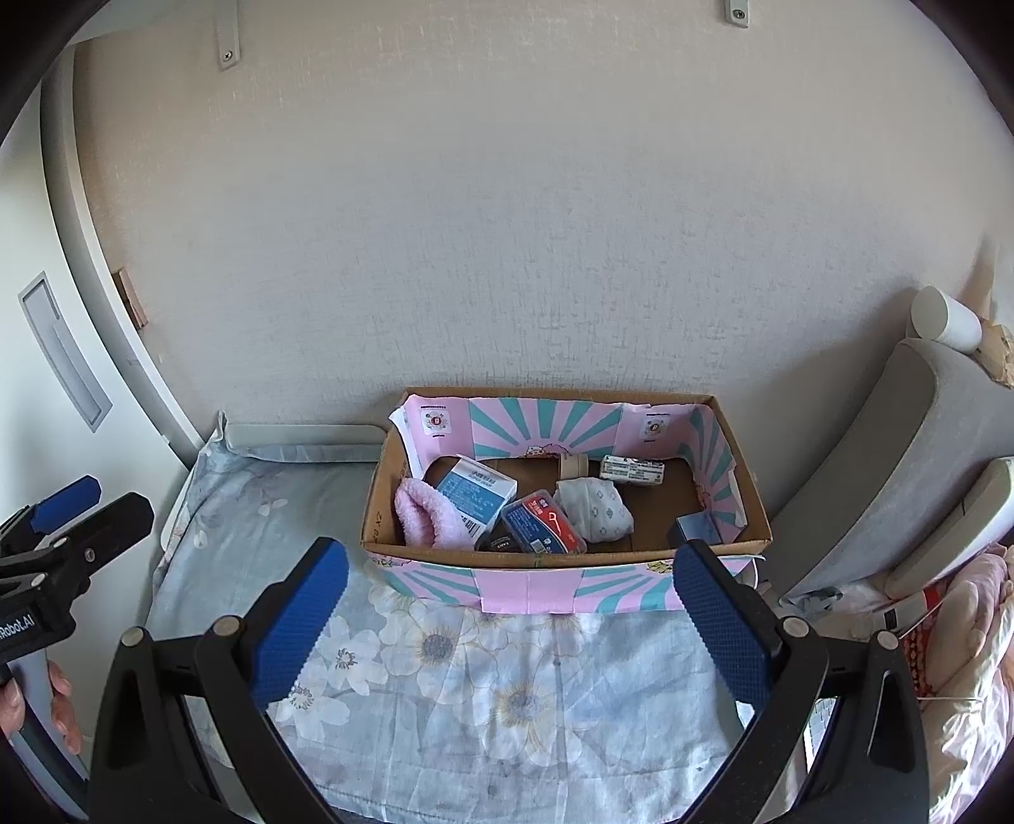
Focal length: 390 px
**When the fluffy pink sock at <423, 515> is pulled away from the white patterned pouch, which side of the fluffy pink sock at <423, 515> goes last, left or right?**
right

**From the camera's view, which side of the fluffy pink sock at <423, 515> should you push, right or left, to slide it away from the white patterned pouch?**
right

